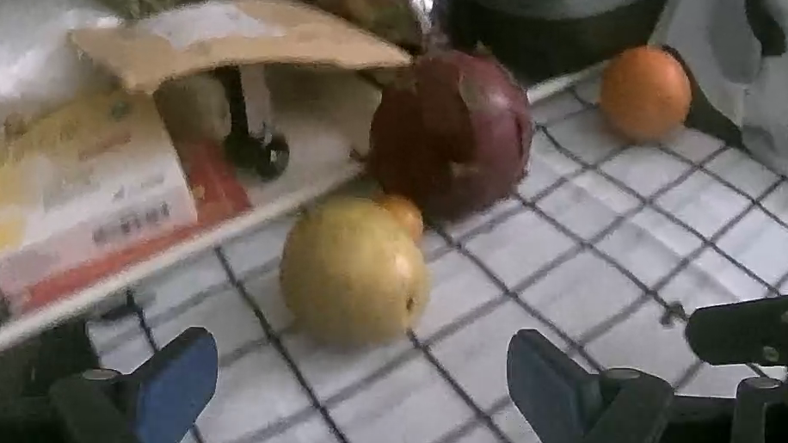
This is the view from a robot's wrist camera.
Someone told to hand over the right one of the orange at (644, 93) and the big dark red dragon fruit at (451, 136), as seen in this photo, gives the orange at (644, 93). Was that wrong?
Options: no | yes
no

Suppose the wrist-camera picture is spun 180 degrees. Of the orange at (644, 93) or the yellow pear, which ends up closer to the image's bottom?
Options: the yellow pear | the orange
the orange

If the arm on the image's right takes whichever of the two is further right, which does it take, the yellow pear or the orange at (644, 93)?
Options: the orange | the yellow pear
the orange

If the image is revealed gradually from the bottom up, which of the big dark red dragon fruit at (451, 136) or the yellow pear appears last?
Options: the yellow pear | the big dark red dragon fruit
the big dark red dragon fruit

